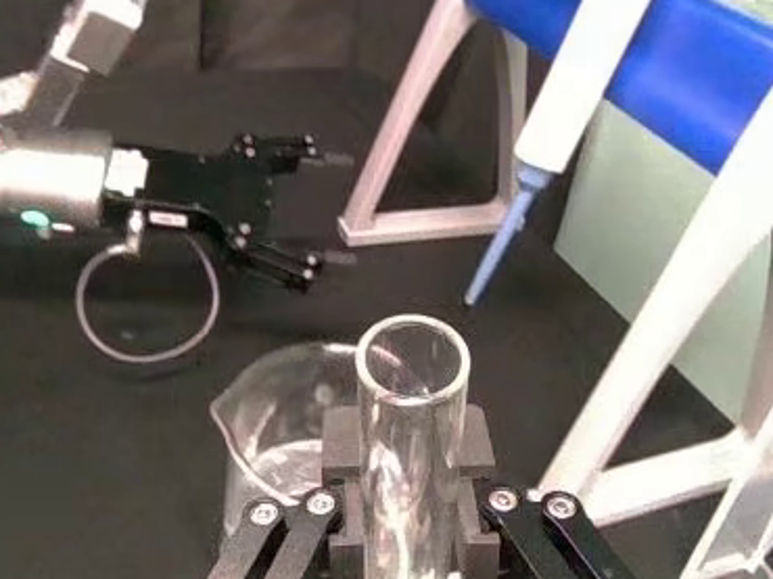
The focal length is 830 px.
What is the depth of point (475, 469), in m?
0.143
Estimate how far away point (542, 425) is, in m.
0.515
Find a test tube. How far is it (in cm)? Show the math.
Pixel: (410, 356)
Opposite edges: (362, 457), (458, 457)
Size in pixels = 458 - 362 = 96 px
Actual size ~ 1.6 cm
Depth = focal length * actual size / size in pixels = 830 * 1.6 / 96 = 13.8 cm
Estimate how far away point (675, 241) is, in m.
0.925
